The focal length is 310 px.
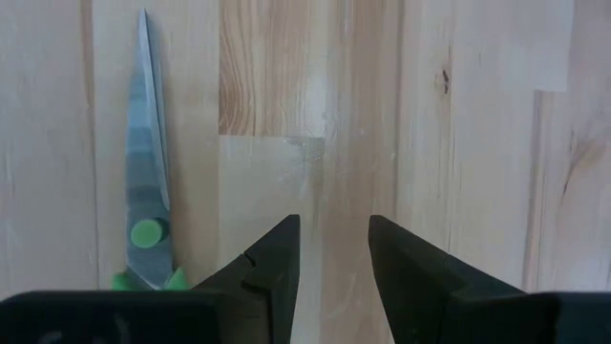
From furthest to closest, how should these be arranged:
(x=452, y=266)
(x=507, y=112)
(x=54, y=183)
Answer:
(x=507, y=112) → (x=54, y=183) → (x=452, y=266)

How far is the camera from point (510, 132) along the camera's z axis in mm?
154

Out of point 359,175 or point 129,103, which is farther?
point 359,175

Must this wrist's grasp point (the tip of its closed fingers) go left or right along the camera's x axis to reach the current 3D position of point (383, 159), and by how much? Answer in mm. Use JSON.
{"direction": "right", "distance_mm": 24}

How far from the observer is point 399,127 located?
0.140 meters

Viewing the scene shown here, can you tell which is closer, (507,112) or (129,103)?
(129,103)

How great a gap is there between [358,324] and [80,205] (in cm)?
12.5

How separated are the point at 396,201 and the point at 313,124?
2.04 inches

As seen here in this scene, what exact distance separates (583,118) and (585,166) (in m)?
0.026

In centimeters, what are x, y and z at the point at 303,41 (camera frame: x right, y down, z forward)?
(-0.2, -5.5, 12.7)

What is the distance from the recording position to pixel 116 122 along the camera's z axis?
11.3 centimetres

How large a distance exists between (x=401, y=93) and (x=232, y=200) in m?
0.087

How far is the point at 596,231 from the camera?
6.77 inches

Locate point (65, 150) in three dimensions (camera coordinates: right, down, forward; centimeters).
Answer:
(-8.7, -0.9, 11.0)

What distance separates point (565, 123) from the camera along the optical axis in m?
0.162

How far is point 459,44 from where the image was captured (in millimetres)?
144

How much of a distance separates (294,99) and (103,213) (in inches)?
3.34

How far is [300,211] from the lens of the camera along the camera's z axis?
0.434 feet

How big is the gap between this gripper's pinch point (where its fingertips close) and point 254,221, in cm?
3.7

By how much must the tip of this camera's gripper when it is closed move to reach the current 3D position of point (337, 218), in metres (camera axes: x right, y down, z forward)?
(0.003, 0.000, 0.027)

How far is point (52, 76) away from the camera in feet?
0.353

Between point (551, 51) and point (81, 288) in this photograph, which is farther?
point (551, 51)

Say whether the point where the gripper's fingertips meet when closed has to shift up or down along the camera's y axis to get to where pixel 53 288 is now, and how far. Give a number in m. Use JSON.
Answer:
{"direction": "down", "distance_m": 0.023}

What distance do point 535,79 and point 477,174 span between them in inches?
2.26

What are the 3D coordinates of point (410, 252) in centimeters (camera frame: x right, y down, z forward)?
(2.6, 1.9, 7.6)

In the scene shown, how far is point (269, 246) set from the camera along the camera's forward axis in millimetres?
79

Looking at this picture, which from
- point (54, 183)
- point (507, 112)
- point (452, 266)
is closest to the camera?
point (452, 266)
